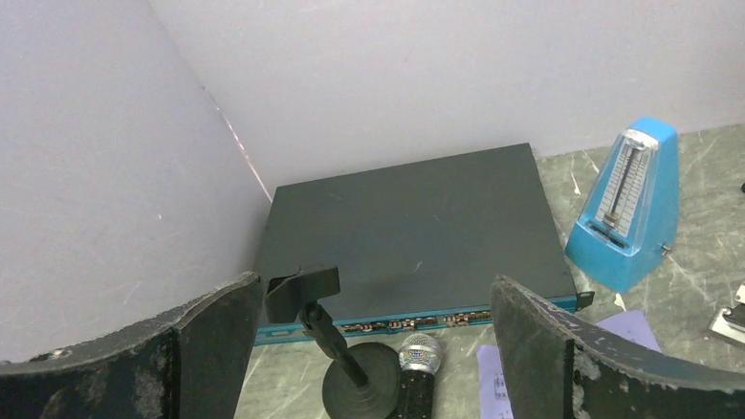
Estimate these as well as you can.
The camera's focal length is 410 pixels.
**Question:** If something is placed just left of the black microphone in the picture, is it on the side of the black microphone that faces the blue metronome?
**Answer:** no

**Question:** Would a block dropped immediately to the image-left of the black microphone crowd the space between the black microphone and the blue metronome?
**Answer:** no

